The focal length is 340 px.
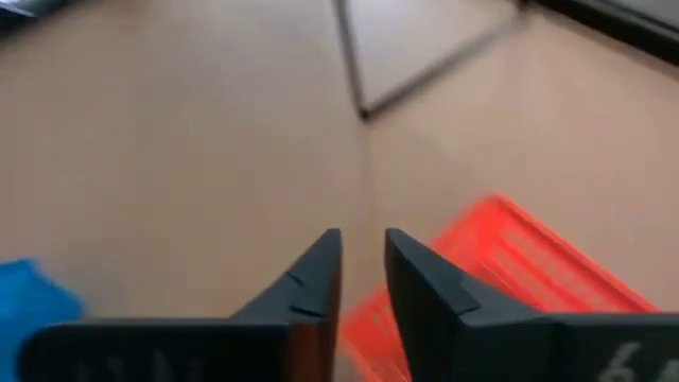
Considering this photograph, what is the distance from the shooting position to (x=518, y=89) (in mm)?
259

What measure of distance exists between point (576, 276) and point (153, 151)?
1.000ft

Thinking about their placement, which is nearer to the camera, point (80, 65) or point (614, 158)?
point (614, 158)

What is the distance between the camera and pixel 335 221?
0.229m

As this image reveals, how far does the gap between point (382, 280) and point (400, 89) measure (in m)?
0.149

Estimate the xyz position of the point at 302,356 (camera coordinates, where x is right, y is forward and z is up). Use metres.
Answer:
(-0.004, 0.039, -0.019)

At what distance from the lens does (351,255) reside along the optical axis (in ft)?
0.715

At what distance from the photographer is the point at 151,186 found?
10.13 inches

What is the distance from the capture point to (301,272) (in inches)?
2.93

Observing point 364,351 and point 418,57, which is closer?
point 364,351

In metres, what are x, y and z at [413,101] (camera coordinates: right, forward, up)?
(0.057, 0.265, 0.069)

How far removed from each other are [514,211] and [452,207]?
0.038 meters

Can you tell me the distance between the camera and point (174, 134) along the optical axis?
0.277 meters

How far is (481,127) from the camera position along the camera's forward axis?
24.8 cm

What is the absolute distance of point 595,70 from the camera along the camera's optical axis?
25.9 cm

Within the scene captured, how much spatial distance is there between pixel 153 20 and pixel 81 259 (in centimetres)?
24.9

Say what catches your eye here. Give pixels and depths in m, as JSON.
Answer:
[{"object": "loose orange basket", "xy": [499, 264], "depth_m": 0.204}]

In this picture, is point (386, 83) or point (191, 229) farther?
point (386, 83)
